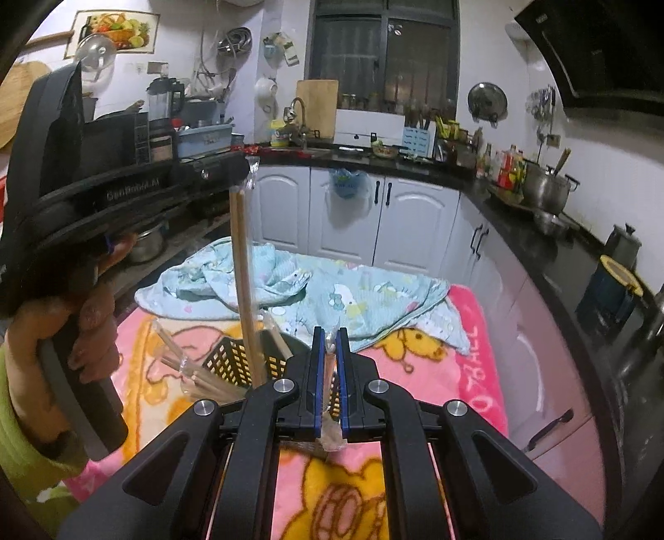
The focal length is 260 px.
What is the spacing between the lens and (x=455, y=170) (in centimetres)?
143.3

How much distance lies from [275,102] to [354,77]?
63.6 cm

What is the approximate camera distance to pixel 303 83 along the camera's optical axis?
149.3 cm

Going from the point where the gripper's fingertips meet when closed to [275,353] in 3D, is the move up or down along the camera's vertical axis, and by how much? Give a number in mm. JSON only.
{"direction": "down", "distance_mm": 58}

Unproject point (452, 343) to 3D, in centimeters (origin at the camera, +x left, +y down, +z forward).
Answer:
(-24.9, 14.2, 45.9)

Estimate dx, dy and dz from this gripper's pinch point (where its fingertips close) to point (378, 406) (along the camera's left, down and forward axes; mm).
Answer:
(-13, 2, -64)

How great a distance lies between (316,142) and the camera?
170.5 cm

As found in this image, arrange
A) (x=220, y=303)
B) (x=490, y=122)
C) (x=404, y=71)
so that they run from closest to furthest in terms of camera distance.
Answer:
1. (x=220, y=303)
2. (x=490, y=122)
3. (x=404, y=71)

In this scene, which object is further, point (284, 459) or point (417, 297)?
point (417, 297)

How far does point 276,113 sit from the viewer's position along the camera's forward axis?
1.678 meters

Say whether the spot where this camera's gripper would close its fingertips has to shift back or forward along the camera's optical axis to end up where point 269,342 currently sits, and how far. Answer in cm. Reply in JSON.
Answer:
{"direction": "forward", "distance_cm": 15.0}

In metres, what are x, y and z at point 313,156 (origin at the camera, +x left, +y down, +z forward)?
(0.091, -0.648, 1.316)

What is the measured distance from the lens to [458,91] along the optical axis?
126.2cm

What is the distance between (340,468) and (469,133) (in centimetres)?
190.5

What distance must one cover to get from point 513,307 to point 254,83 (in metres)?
1.886

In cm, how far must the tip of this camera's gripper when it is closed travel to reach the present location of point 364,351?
34.2

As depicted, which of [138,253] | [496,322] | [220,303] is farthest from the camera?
[138,253]

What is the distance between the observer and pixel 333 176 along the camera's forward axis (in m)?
1.271

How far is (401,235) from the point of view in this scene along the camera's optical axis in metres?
1.381

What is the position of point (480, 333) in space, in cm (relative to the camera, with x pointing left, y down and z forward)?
(-33.4, 13.4, 48.2)

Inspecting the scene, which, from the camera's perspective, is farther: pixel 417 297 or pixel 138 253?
pixel 138 253

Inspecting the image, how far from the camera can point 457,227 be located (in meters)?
1.191

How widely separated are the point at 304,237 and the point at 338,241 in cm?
21.3

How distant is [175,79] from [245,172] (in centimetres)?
111.6

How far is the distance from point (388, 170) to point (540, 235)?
0.836 meters

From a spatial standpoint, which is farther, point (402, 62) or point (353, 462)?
point (402, 62)

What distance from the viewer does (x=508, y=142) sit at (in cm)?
129.2
